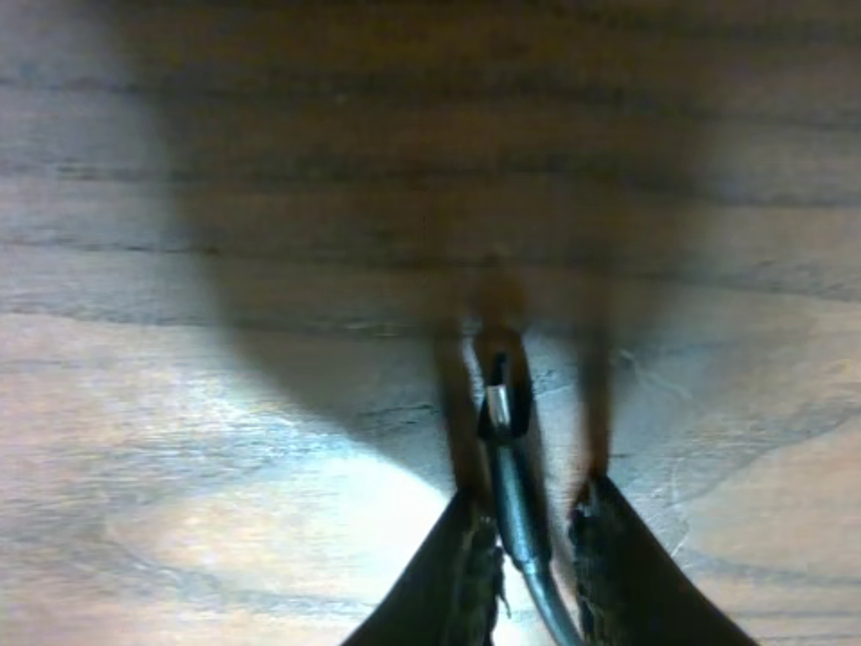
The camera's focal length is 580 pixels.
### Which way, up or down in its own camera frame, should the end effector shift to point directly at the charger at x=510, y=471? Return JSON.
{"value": "up"}

